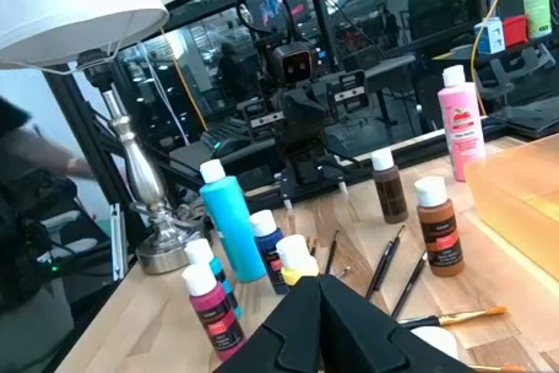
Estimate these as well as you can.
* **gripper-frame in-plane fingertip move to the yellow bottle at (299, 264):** Right 2 mm, then down 105 mm.
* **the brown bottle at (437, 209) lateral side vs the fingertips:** Right.
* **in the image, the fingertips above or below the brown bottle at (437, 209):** Below.
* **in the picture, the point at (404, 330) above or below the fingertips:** Below.
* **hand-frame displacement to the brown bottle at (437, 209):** Right 133 mm, then down 66 mm, then forward 262 mm.
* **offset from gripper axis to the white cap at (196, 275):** Left 93 mm, then down 120 mm.
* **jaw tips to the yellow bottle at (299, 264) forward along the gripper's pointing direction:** 224 mm.
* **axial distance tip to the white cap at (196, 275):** 230 mm.
